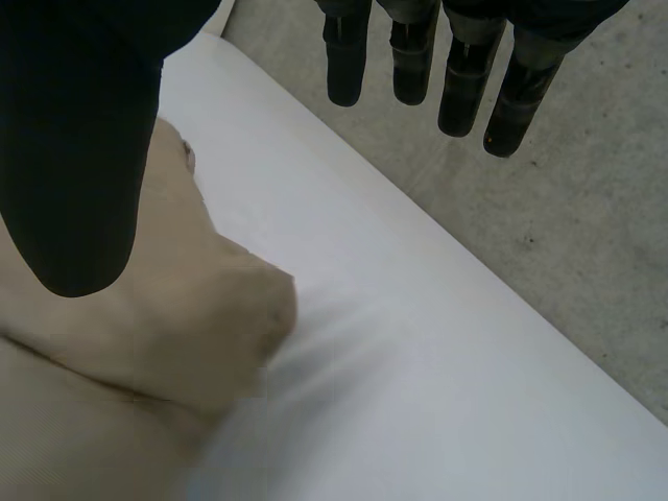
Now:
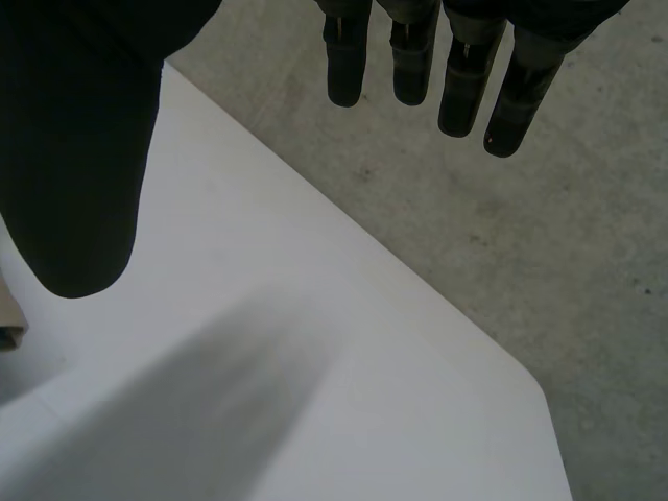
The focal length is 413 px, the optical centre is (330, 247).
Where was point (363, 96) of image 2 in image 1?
[531, 162]
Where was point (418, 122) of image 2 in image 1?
[596, 191]
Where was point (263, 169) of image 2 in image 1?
[423, 234]
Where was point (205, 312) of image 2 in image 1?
[397, 390]
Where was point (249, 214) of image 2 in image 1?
[420, 283]
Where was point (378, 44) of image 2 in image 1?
[552, 110]
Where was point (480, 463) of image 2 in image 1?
out of view
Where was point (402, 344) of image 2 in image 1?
[589, 445]
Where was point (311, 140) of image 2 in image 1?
[470, 205]
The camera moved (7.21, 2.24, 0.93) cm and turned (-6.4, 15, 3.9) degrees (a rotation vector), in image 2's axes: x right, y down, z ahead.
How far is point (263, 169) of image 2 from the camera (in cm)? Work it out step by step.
In image 1: (423, 234)
Lens distortion: small
Corrected for the turn = (423, 234) rotated by (6.4, -15, -3.9) degrees = (311, 186)
Shift in x = 311 - 263 = 48 px
Pixels from centre = 311 - 330 = -19 px
Depth = (focal length * move right - pixels from centre * move ahead) / shift = (413 * 7.21 - (-19) * 0.93) / 48 = (2977.73 - (-17.67)) / 48 = 2995.4 / 48 = 62.4 cm
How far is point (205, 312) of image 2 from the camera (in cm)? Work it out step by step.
In image 1: (397, 390)
Lens distortion: small
Corrected for the turn = (397, 390) rotated by (6.4, -15, -3.9) degrees = (295, 338)
Shift in x = 295 - 205 = 90 px
Pixels from centre = 295 - 330 = -35 px
Depth = (focal length * move right - pixels from centre * move ahead) / shift = (413 * 7.21 - (-35) * 0.93) / 90 = (2977.73 - (-32.55)) / 90 = 3010.28 / 90 = 33.4 cm
